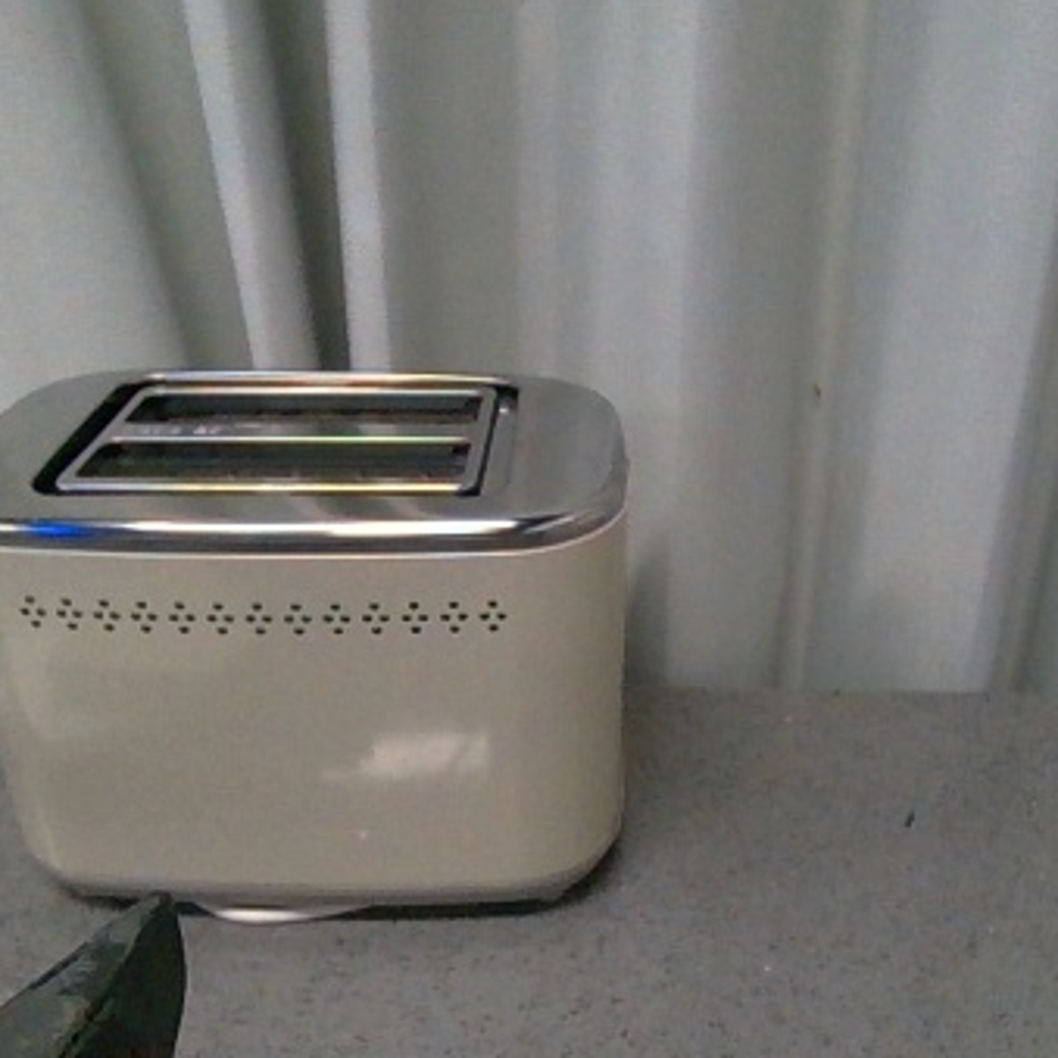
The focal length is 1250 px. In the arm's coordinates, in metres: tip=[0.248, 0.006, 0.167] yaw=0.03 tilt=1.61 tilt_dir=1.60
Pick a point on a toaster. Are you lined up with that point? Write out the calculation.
Toaster: at (298, 619)
Spot straight below the gripper: below the picture
Gap right in the picture: about -0.104 m
Gap up in the picture: about 0.308 m
Picture right, in the arm's axes = (cos(yaw), sin(yaw)) = (cos(0.03), sin(0.03)) = (1.000, 0.030)
Picture up, in the arm's axes = (-sin(yaw), cos(yaw)) = (-0.030, 1.000)
Move = gap right * picture right + gap up * picture up = -0.104 * (1.000, 0.030) + 0.308 * (-0.030, 1.000) = (-0.113, 0.305) m
Target = tip + move = (0.248, 0.006) + (-0.113, 0.305) = (0.135, 0.311) m
Length of the move = sqrt((-0.113)^2 + 0.305^2) = 0.325 m
Lined up (within 0.02 m)? 0.325 >= 0.02, so no
